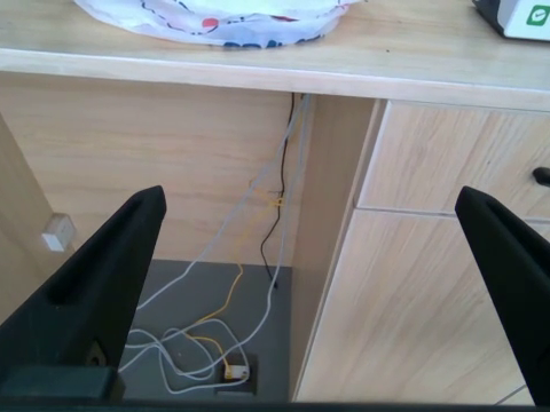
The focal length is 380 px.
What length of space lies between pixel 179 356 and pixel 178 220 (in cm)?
40.0

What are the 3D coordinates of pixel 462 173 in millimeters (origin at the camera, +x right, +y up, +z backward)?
(182, 31, -366)

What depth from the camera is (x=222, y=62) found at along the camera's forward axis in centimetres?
30.1

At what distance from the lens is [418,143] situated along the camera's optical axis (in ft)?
1.12

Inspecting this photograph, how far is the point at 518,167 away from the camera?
0.36 meters

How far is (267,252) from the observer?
50.01 inches

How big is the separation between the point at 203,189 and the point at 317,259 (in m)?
0.55

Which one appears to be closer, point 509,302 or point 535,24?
point 509,302

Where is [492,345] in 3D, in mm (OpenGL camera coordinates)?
(366, -235, -630)

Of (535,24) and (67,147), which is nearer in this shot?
(535,24)

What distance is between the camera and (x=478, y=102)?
308 millimetres

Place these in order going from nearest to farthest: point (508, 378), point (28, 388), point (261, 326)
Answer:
point (28, 388), point (508, 378), point (261, 326)

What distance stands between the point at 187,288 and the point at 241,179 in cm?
43.8

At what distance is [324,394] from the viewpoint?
824 millimetres

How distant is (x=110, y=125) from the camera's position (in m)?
0.95

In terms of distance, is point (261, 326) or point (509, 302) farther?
point (261, 326)

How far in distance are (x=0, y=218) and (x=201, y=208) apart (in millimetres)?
493

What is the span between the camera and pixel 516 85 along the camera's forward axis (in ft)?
1.01

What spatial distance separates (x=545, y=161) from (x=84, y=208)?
3.826ft

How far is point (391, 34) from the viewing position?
366 millimetres

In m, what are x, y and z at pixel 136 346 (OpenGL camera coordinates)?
(-0.401, -0.410, -1.118)

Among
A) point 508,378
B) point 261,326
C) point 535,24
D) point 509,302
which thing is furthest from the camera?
point 261,326

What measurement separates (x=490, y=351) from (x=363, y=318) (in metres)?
0.26
